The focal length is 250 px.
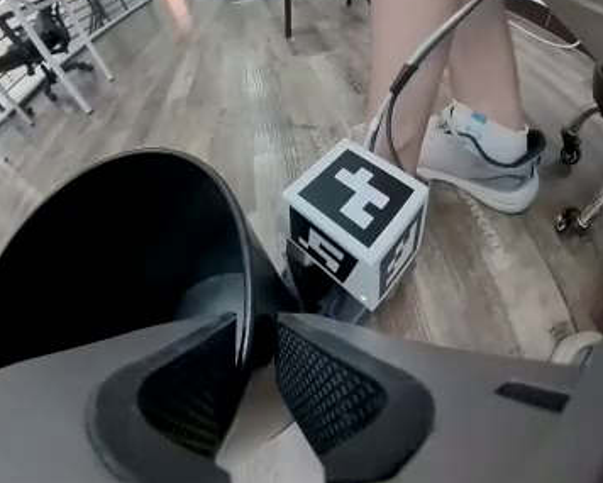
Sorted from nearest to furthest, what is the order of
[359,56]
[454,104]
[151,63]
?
[454,104] → [359,56] → [151,63]

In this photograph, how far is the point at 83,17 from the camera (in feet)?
5.97

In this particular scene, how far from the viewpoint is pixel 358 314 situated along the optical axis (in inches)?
9.92

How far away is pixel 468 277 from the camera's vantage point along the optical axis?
32.4 cm

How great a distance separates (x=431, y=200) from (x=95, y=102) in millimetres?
1365

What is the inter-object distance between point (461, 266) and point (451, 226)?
0.06m

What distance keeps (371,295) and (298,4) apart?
1513mm

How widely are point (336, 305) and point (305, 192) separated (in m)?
0.16

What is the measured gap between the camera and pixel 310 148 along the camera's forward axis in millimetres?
476

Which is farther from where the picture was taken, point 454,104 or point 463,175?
point 463,175

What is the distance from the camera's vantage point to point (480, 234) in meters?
0.35

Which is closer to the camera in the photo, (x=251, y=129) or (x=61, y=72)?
(x=251, y=129)

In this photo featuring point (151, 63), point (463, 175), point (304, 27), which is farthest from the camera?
point (151, 63)

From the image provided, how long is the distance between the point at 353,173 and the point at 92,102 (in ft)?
4.49

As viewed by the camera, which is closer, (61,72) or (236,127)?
(236,127)

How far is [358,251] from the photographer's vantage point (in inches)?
5.29

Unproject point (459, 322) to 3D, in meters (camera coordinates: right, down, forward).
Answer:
(0.195, 0.104, 0.302)

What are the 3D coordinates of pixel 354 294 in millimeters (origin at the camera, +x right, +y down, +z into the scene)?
(37, 37, 181)

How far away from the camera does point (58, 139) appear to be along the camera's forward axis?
74.1cm

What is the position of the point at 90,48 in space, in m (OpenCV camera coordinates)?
(-1.067, -0.968, 0.793)

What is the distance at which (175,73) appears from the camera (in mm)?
789

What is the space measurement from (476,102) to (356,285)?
0.29m

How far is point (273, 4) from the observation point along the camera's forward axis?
107.3 centimetres
